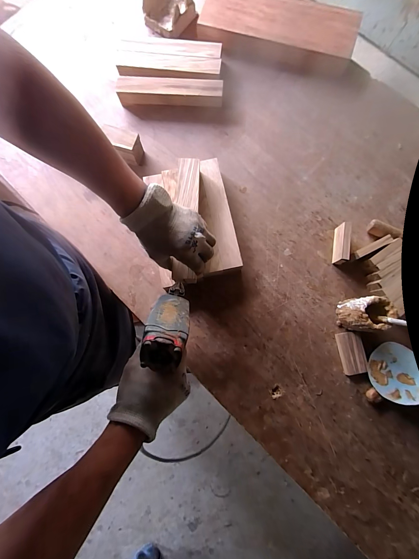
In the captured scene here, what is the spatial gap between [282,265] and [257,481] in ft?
3.603

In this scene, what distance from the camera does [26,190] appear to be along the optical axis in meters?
0.594

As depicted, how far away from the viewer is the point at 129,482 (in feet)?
3.823

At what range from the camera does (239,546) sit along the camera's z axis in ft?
3.679

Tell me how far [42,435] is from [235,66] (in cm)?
161.3

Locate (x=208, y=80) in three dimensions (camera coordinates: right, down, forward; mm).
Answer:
(-1, -465, 599)

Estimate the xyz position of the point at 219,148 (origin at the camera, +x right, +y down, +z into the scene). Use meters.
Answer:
(0.024, -0.318, 0.620)

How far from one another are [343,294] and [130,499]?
1303 mm

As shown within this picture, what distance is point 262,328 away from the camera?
0.543 metres

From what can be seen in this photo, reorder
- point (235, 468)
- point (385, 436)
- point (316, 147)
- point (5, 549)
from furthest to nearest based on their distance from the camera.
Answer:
point (235, 468) → point (316, 147) → point (385, 436) → point (5, 549)

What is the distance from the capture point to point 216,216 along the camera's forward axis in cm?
54.9

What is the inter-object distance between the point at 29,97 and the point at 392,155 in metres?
0.709

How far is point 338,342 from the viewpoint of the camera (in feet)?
1.727

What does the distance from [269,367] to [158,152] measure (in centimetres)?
55.6

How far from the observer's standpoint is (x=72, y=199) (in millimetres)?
592

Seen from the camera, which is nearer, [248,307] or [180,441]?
[248,307]

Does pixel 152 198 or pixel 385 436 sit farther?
pixel 385 436

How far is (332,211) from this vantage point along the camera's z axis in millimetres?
583

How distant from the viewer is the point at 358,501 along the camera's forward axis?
1.564 ft

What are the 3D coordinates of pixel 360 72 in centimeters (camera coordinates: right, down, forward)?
(36.8, -50.7, 62.5)

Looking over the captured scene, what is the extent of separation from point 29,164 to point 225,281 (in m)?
0.542

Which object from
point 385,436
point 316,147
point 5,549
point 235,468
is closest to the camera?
point 5,549

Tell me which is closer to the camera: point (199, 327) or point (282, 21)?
point (199, 327)
